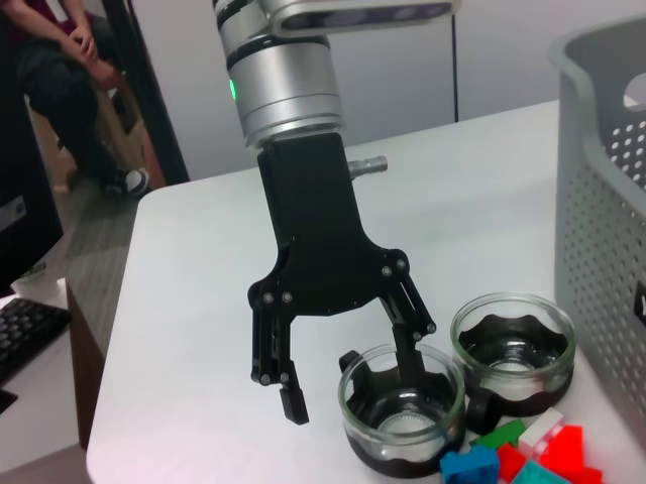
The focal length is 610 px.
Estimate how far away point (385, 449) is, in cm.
35.1
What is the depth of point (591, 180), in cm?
34.3
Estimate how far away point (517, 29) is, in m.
0.802
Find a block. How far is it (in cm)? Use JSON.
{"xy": [478, 466], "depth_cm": 33.7}
